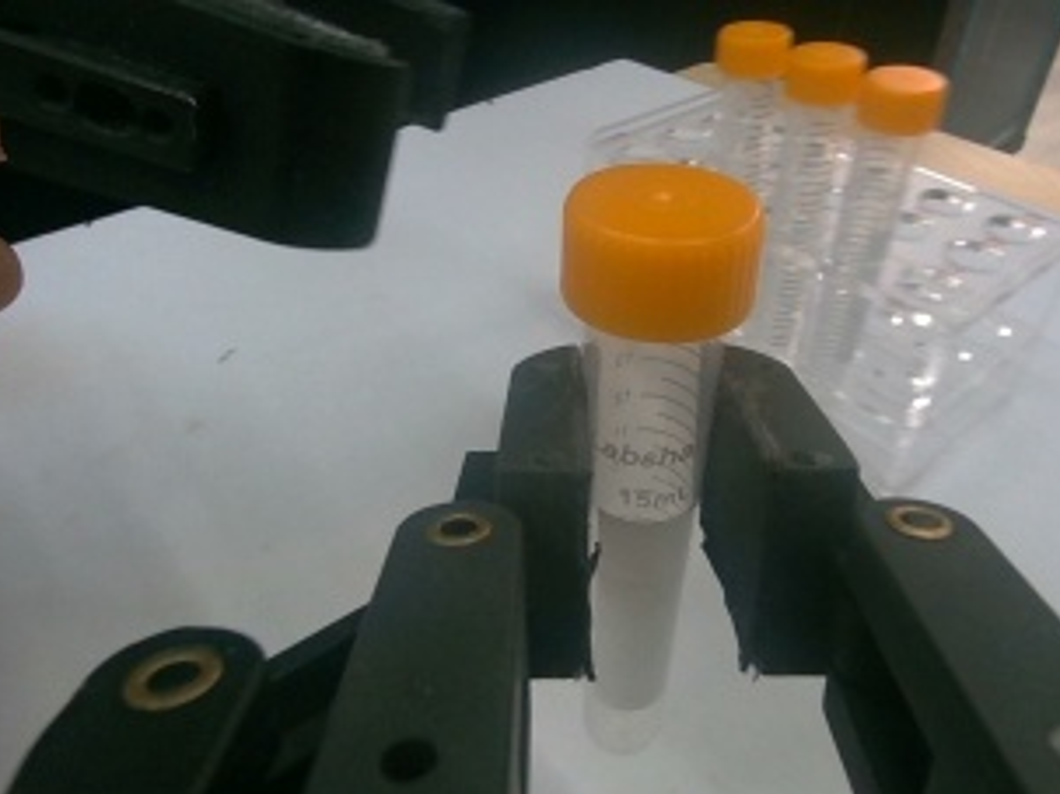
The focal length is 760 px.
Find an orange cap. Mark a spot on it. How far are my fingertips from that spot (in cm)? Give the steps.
Where the fingertips would meet: pixel (650, 463), depth: about 11.2 cm
Orange cap: pixel (659, 253), depth: about 6.5 cm
Ahead = object depth - fingertip depth = 6.5 - 11.2 = -4.7 cm
Right of the fingertips: about -0.3 cm
Down from the fingertips: about -2.1 cm
Distance = sqrt(ahead^2 + right^2 + down^2) = sqrt((-4.7)^2 + (-0.3)^2 + (-2.1)^2) = 5.2 cm
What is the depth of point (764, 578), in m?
0.079
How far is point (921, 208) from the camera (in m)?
0.250
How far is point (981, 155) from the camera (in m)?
0.485
